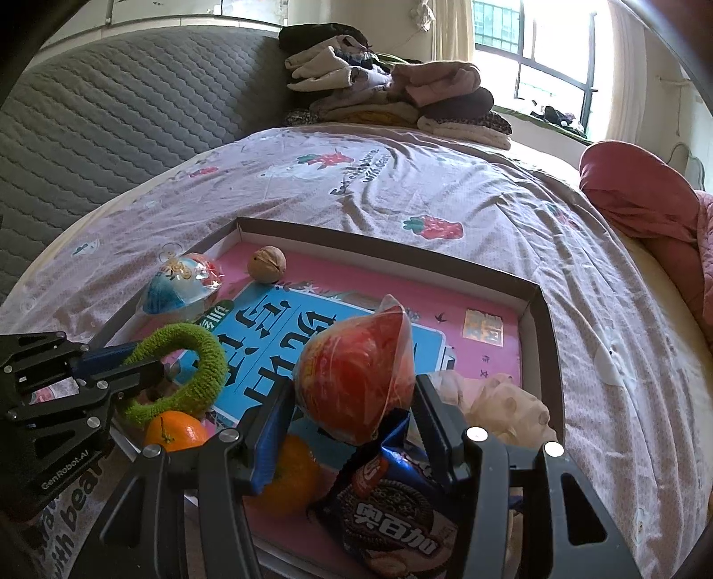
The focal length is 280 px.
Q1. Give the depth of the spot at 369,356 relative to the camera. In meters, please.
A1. 0.094 m from the camera.

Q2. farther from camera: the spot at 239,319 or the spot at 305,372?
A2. Farther: the spot at 239,319

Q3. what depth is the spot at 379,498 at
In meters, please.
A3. Its depth is about 0.078 m.

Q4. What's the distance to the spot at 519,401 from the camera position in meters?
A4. It's about 0.094 m away.

